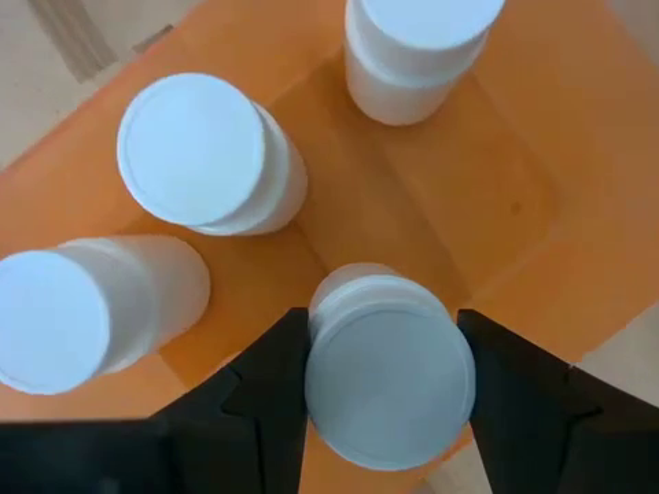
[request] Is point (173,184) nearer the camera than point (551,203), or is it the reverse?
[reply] Point (173,184)
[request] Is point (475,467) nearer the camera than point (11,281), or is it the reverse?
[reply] Point (11,281)
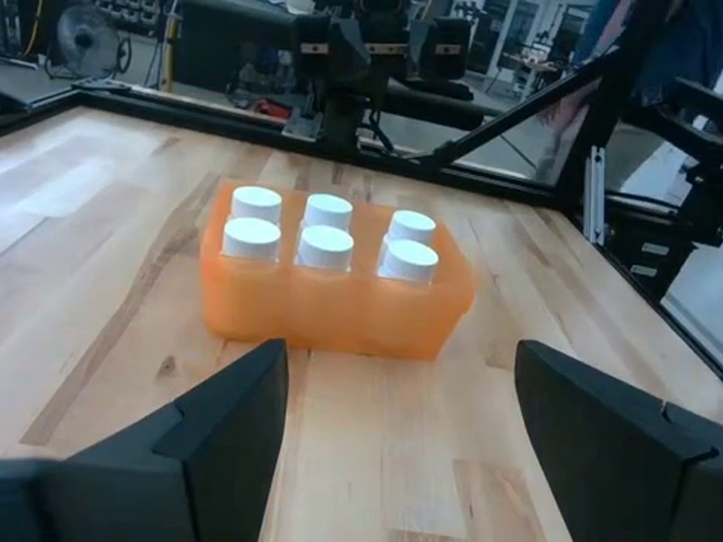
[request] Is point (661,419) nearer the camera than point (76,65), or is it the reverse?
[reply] Point (661,419)
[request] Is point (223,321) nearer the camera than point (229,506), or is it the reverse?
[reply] Point (229,506)
